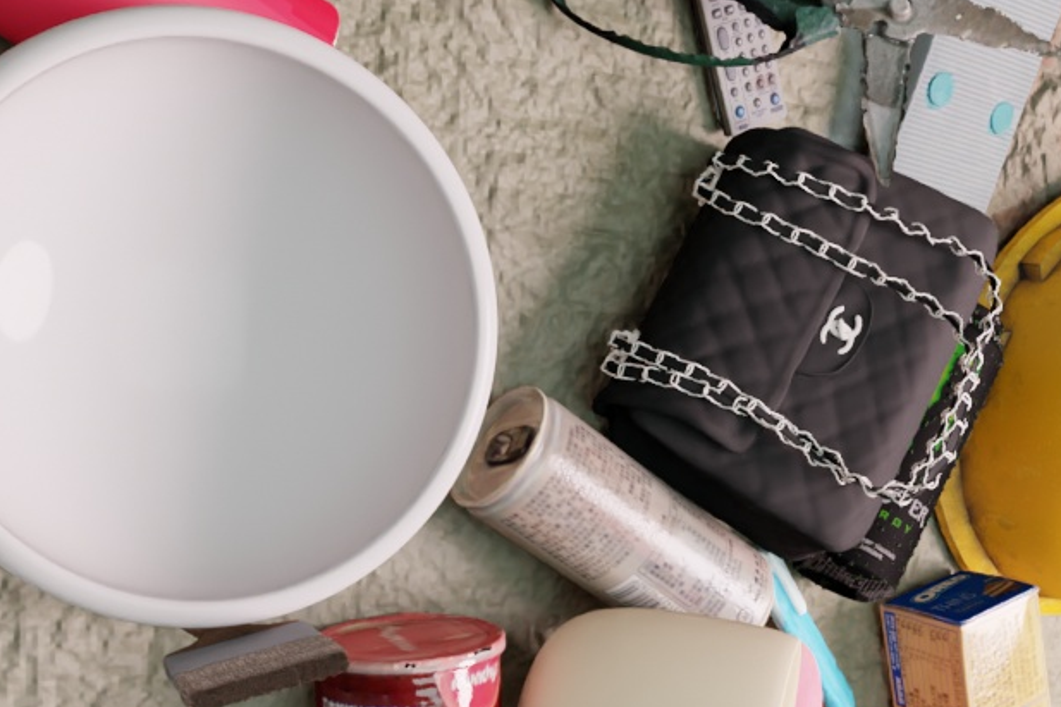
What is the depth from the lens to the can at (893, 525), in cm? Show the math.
Edge pixels: (1004, 330), (807, 580)
Actual span across the line of sight ≈ 14.0 cm
Span in pixels = √((1004 - 807)² + (580 - 330)²) = 318 px
Focal length ≈ 1580 px
Depth = focal length × actual span / span in pixels = 1580 × 14.0 / 318 = 69.6 cm
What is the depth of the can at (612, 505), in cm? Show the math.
Edge pixels: (482, 427), (767, 623)
Actual span across the line of sight ≈ 13.6 cm
Span in pixels = √((767 - 482)² + (623 - 427)²) = 346 px
Depth = focal length × actual span / span in pixels = 1580 × 13.6 / 346 = 62.1 cm
